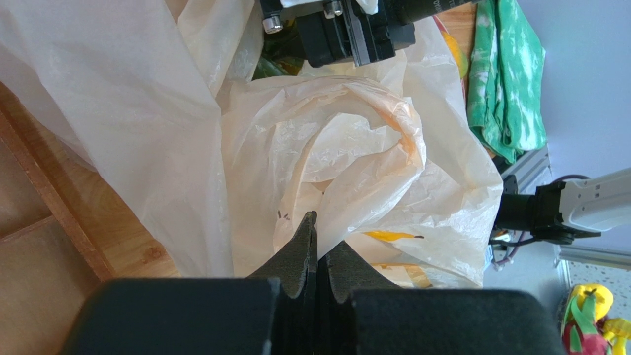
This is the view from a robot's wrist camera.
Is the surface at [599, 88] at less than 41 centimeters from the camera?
no

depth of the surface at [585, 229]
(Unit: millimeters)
About 440 millimeters.

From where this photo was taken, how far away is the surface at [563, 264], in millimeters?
Around 805 millimeters.

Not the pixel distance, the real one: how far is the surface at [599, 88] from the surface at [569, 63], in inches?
It's about 3.0 inches.

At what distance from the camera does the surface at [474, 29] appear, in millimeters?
Roughly 545 millimeters.

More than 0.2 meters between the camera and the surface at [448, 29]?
yes

